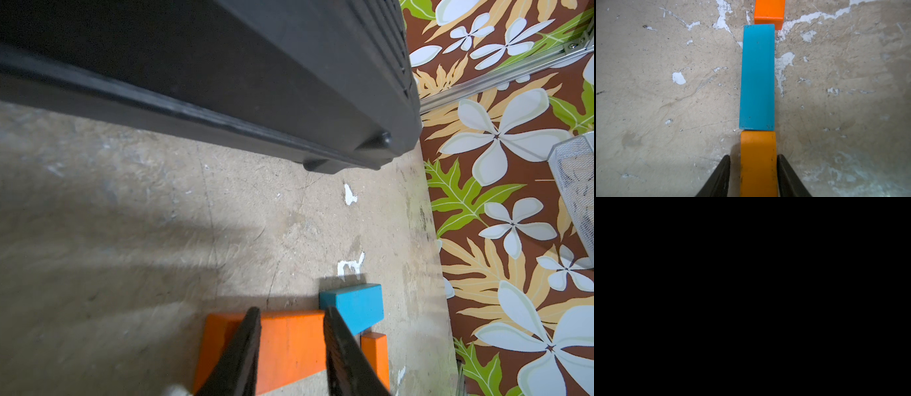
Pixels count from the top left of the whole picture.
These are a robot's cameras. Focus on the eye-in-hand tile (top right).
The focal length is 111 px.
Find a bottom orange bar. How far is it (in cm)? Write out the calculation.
Position in the image: (758, 161)
Opposite edges: (740, 163), (776, 163)
Apparent size = 776 - 740 = 36 px
Physical size ≈ 2.8 cm
Distance from the camera = focal length * physical size / apparent size = 111 * 2.8 / 36 = 8.6 cm
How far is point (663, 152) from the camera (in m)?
0.11
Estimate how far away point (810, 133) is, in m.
0.10
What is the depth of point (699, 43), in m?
0.12
